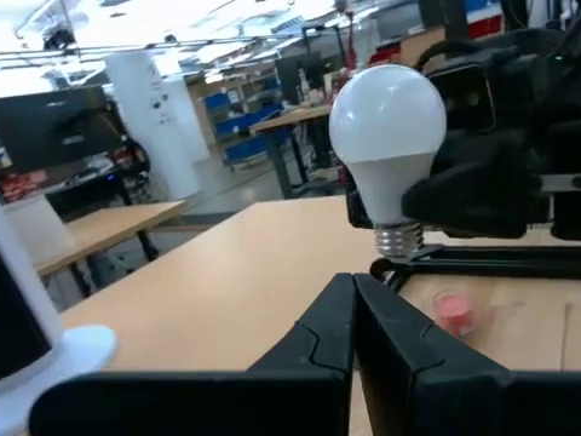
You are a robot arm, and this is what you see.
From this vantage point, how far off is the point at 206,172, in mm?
About 5644 mm.

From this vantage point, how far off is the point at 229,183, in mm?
About 5715 mm.

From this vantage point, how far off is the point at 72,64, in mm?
About 4424 mm.

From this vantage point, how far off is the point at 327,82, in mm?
About 2652 mm.

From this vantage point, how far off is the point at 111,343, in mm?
About 730 mm.

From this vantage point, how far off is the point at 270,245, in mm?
About 1019 mm.

